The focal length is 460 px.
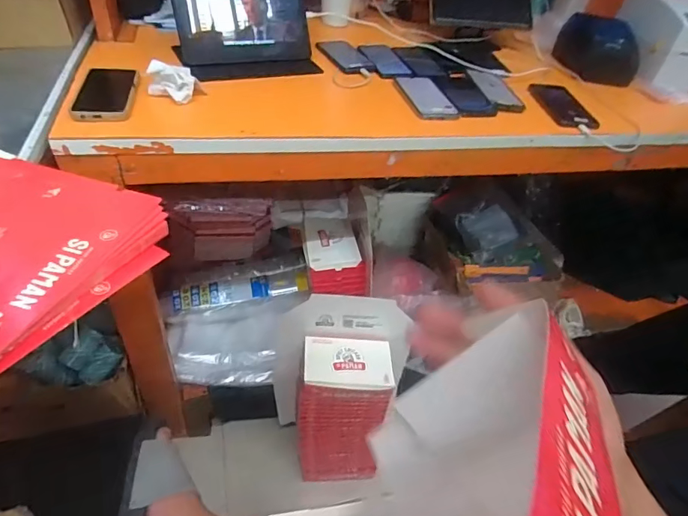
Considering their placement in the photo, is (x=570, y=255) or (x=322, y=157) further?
(x=570, y=255)

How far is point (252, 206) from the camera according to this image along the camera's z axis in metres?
1.236

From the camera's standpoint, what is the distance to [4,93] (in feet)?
2.309

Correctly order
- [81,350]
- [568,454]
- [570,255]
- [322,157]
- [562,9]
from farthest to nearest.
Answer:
1. [570,255]
2. [562,9]
3. [81,350]
4. [322,157]
5. [568,454]

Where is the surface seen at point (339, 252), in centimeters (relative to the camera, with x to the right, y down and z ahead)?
(-1.0, -1.3, 95.6)

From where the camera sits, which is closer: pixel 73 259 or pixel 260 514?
pixel 73 259

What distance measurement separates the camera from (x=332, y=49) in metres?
1.007

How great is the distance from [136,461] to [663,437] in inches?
37.73

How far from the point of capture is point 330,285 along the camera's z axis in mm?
950

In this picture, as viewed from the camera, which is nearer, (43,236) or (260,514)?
(43,236)

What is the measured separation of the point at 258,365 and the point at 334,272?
372mm

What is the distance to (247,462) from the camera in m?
1.110

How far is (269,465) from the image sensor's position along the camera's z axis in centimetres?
111.4

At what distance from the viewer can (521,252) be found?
1206 millimetres

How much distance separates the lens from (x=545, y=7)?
128.5cm

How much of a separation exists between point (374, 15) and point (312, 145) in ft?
2.163

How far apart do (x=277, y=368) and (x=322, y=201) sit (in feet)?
2.309

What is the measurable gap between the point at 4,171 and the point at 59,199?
0.300 feet

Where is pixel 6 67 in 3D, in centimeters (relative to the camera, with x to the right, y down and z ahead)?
(-57.4, -32.4, 77.2)

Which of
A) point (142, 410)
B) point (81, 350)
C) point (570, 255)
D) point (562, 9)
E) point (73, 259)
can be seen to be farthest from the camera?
point (570, 255)

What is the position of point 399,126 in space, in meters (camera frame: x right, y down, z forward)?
(0.096, -0.227, 0.785)

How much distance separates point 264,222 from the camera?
1347mm

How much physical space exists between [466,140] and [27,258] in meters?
0.654
